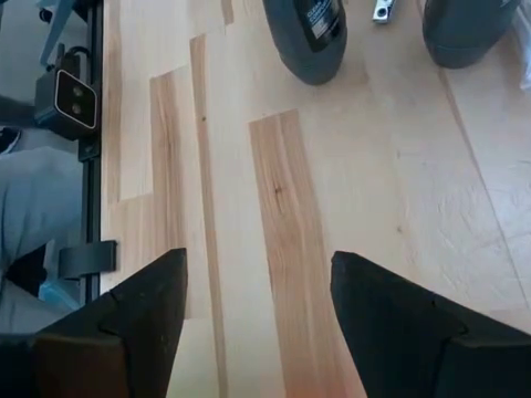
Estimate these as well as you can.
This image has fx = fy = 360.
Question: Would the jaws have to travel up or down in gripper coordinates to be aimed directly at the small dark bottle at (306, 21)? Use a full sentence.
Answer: In the gripper's own frame, the vertical direction toward the small dark bottle at (306, 21) is up.

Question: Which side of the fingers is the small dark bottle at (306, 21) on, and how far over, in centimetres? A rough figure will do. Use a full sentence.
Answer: The horizontal offset in the image from the tool tip to the small dark bottle at (306, 21) is 3 centimetres right.

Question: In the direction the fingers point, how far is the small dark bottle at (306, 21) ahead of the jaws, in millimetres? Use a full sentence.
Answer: In the gripper's forward direction, the gap from the tips to the small dark bottle at (306, 21) measures 128 millimetres.

